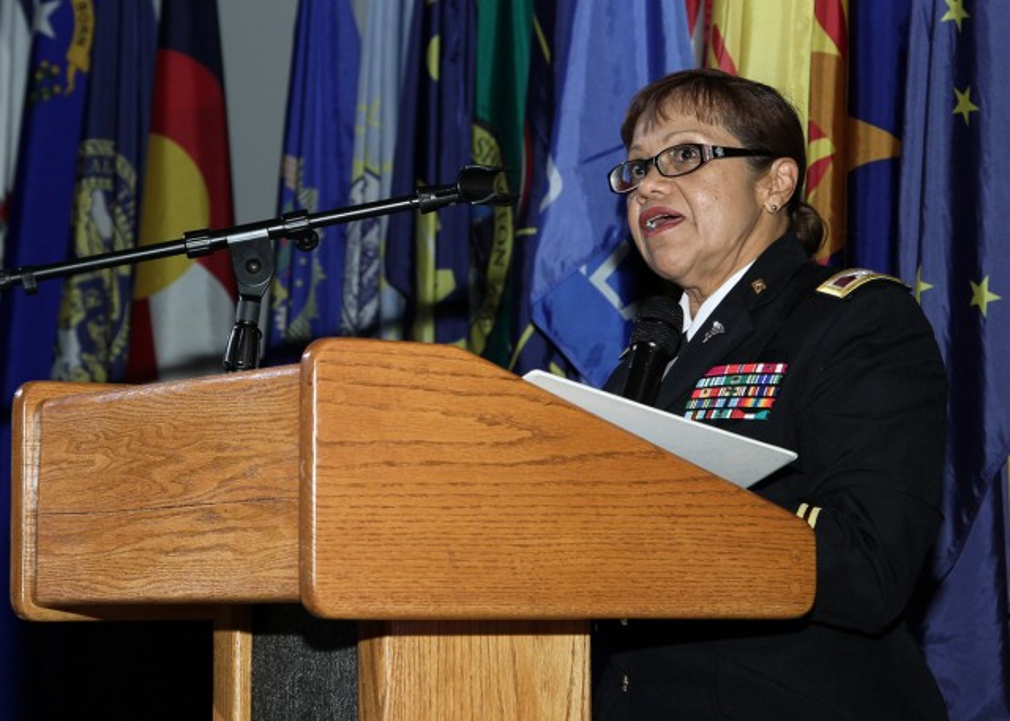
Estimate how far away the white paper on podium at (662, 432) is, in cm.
234.5
